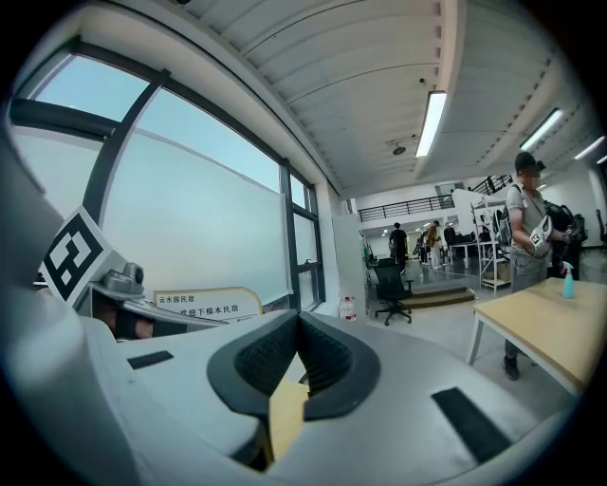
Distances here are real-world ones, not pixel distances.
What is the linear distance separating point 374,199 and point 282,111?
5.08m

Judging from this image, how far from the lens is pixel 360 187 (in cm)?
321.4

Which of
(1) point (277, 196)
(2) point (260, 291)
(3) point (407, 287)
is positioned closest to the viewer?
(2) point (260, 291)

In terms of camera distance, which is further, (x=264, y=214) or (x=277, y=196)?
(x=277, y=196)

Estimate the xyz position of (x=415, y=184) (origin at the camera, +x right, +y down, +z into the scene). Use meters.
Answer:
(2.659, -1.321, 2.630)

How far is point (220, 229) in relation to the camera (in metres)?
1.00

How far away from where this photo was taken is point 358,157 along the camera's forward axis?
7.280 ft

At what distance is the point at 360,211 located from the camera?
215.94 inches

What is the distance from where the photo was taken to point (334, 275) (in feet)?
7.53

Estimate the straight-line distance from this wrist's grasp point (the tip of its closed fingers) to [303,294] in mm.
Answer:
2027

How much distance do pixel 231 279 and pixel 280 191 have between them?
124.7 cm

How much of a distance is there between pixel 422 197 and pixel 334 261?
4.80 metres

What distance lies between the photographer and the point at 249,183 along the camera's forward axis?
1318 mm

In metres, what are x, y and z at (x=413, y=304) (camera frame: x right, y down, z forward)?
(2.100, 1.143, 2.108)

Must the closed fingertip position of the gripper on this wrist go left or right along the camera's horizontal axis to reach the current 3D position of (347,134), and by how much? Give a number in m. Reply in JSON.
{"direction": "right", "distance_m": 0.690}

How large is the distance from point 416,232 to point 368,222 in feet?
6.09

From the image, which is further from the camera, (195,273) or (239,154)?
(239,154)

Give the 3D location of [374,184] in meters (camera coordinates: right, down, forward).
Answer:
(1.758, -1.365, 3.043)

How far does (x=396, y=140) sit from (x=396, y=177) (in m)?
1.22

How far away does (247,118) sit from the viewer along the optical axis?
1.13 meters

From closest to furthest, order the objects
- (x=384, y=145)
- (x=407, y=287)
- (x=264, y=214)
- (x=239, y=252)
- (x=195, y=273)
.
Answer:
(x=195, y=273) < (x=239, y=252) < (x=264, y=214) < (x=384, y=145) < (x=407, y=287)

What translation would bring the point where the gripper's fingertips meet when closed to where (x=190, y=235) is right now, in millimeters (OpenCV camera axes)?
(-699, -94, 685)

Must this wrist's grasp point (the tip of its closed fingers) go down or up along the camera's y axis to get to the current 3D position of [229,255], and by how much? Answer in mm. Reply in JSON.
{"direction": "down", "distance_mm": 53}

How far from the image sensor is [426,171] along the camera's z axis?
92.12 inches

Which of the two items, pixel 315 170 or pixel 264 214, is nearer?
pixel 264 214

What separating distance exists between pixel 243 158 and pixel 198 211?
2.554 feet

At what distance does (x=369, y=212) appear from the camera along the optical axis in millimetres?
5303
